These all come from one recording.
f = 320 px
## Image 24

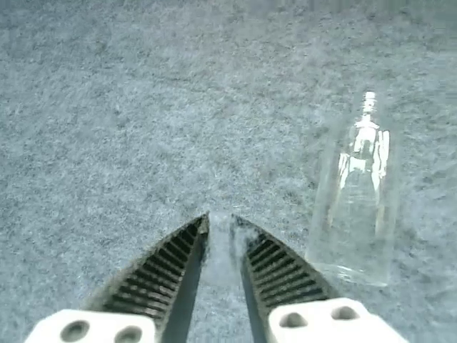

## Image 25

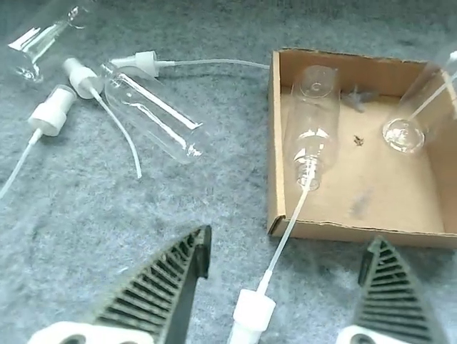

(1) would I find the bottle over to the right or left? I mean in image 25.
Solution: Right.
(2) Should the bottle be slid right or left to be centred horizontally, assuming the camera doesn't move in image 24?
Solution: Left.
